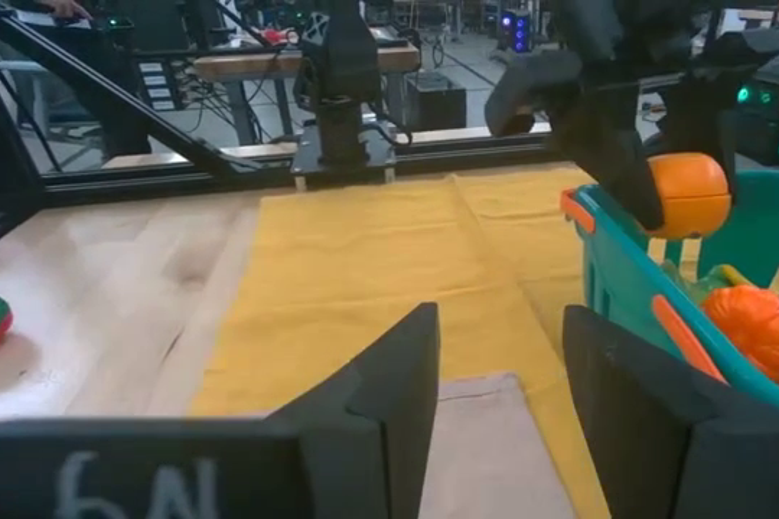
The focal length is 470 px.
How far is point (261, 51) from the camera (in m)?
1.644
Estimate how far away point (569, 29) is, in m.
0.283
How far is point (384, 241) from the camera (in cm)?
43.8
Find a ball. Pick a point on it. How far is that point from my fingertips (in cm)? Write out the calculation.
Where the fingertips would meet: at (500, 336), depth ≈ 10.9 cm
Ball: at (690, 175), depth ≈ 25.8 cm
Forward = object depth - fingertip depth = 25.8 - 10.9 = 14.9 cm
Right of the fingertips ≈ 11.9 cm
Down from the fingertips ≈ -6.3 cm
Distance = sqrt(forward^2 + right^2 + down^2) = sqrt(14.9^2 + 11.9^2 + (-6.3)^2) = 20.1 cm
